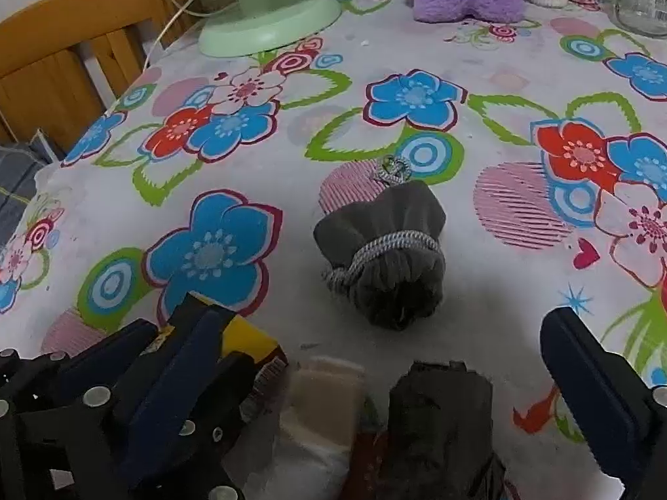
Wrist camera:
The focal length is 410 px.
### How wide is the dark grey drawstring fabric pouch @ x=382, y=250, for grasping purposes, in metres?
0.046 m

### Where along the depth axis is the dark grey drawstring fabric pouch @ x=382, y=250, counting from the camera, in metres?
0.148 m

